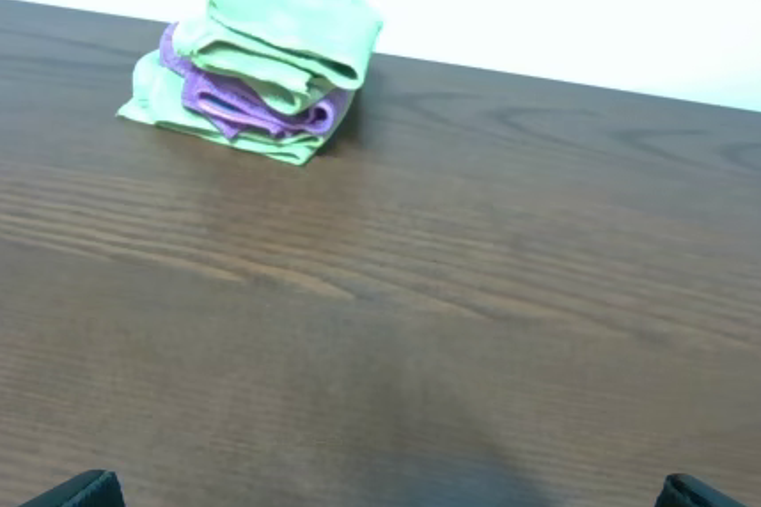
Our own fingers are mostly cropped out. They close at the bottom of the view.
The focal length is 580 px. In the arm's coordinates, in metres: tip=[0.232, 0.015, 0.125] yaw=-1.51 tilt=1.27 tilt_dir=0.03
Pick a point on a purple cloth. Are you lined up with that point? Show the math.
Purple cloth: pixel (220, 96)
Where the gripper would land if lowered vertically: below the image
Gap right in the image ≈ -0.101 m
Gap up in the image ≈ 0.328 m
Image right, in the arm's axes = (cos(yaw), sin(yaw)) = (cos(-1.51), sin(-1.51)) = (0.061, -0.998)
Image up, in the arm's axes = (-sin(yaw), cos(yaw)) = (0.998, 0.061)
Move = gap right * image right + gap up * image up = -0.101 * (0.061, -0.998) + 0.328 * (0.998, 0.061) = (0.321, 0.121) m
Goal = tip + move = (0.232, 0.015) + (0.321, 0.121) = (0.553, 0.136) m
Distance to move = sqrt(0.321^2 + 0.121^2) = 0.343 m
Lined up (within 0.02 m)? 0.343 >= 0.02, so no
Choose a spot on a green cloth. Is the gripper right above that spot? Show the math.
Green cloth: pixel (153, 109)
Where the gripper would land if lowered vertically: below the image
Gap right in the image ≈ -0.159 m
Gap up in the image ≈ 0.356 m
Image right, in the arm's axes = (cos(yaw), sin(yaw)) = (cos(-1.51), sin(-1.51)) = (0.061, -0.998)
Image up, in the arm's axes = (-sin(yaw), cos(yaw)) = (0.998, 0.061)
Move = gap right * image right + gap up * image up = -0.159 * (0.061, -0.998) + 0.356 * (0.998, 0.061) = (0.346, 0.180) m
Goal = tip + move = (0.232, 0.015) + (0.346, 0.180) = (0.578, 0.195) m
Distance to move = sqrt(0.346^2 + 0.180^2) = 0.390 m
Lined up (within 0.02 m)? 0.390 >= 0.02, so no
